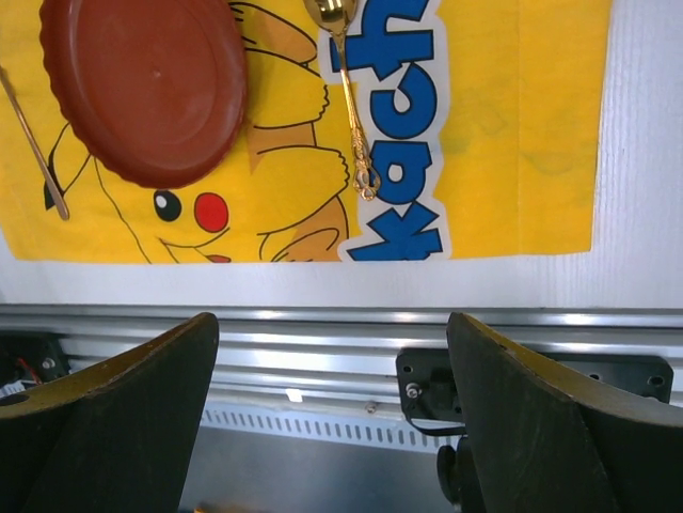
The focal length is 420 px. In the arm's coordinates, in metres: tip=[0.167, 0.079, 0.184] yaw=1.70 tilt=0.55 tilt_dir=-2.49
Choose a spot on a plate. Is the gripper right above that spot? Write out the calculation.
Plate: pixel (147, 74)
Where the gripper would land: (403, 198)
Error right in the picture ≈ -0.201 m
Error up in the picture ≈ 0.082 m
Picture right, in the arm's axes = (cos(yaw), sin(yaw)) = (cos(1.70), sin(1.70)) = (-0.129, 0.992)
Picture up, in the arm's axes = (-sin(yaw), cos(yaw)) = (-0.992, -0.129)
Move = error right × picture right + error up × picture up = -0.201 × (-0.129, 0.992) + 0.082 × (-0.992, -0.129) = (-0.055, -0.210) m
New position = tip + move = (0.167, 0.079) + (-0.055, -0.210) = (0.112, -0.131) m
Distance to move = √((-0.055)² + (-0.210)²) = 0.217 m
Lined up (within 0.02 m)? 0.217 ≥ 0.02, so no
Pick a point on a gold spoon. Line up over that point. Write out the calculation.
Gold spoon: pixel (326, 18)
Where the gripper would land: (403, 198)
Error right in the picture ≈ -0.055 m
Error up in the picture ≈ 0.114 m
Picture right, in the arm's axes = (cos(yaw), sin(yaw)) = (cos(1.70), sin(1.70)) = (-0.129, 0.992)
Picture up, in the arm's axes = (-sin(yaw), cos(yaw)) = (-0.992, -0.129)
Move = error right × picture right + error up × picture up = -0.055 × (-0.129, 0.992) + 0.114 × (-0.992, -0.129) = (-0.106, -0.069) m
New position = tip + move = (0.167, 0.079) + (-0.106, -0.069) = (0.061, 0.010) m
Distance to move = √((-0.106)² + (-0.069)²) = 0.126 m
Lined up before the move (within 0.02 m)? 0.126 ≥ 0.02, so no
